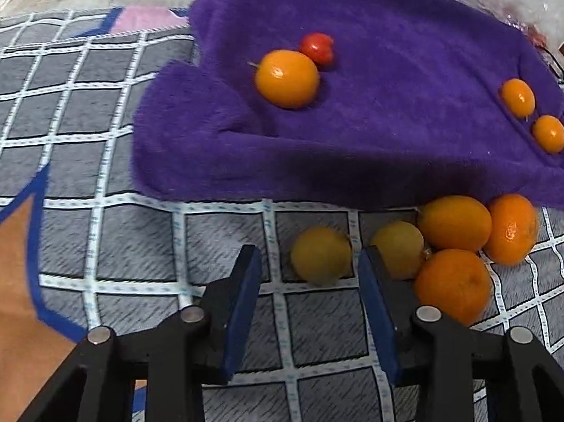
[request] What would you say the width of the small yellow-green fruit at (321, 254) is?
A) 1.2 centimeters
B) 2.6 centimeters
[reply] B)
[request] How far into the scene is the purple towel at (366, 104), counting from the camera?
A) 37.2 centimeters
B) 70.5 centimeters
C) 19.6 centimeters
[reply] C)
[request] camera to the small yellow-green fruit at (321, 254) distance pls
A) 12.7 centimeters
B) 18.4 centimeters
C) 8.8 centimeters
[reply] A)
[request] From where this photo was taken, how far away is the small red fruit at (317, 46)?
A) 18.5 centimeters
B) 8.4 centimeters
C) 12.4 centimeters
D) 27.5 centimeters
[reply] A)
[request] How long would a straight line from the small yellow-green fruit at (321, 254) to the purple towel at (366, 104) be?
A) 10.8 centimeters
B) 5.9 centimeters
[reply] A)
